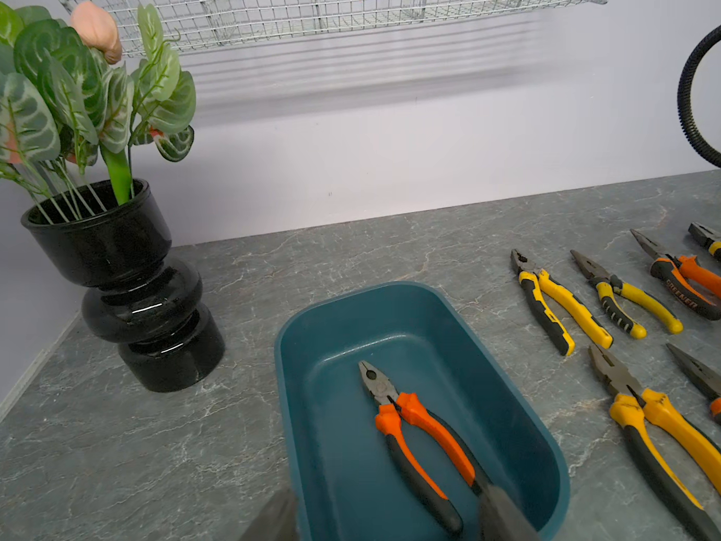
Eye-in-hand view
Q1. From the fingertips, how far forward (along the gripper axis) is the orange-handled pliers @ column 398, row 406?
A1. Around 18.1 cm forward.

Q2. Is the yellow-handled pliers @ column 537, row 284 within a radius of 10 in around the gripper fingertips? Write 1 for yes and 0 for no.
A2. 0

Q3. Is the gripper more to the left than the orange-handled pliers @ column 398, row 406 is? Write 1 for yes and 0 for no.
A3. 1

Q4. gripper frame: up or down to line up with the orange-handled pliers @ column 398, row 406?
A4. Shift down.

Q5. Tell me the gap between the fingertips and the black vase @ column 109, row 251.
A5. Distance is 30.8 cm.

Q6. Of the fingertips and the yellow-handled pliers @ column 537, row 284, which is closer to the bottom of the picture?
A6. The fingertips are closer to the bottom edge than the yellow-handled pliers @ column 537, row 284.

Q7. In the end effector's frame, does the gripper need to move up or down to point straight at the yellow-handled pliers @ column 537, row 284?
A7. The gripper should go down.

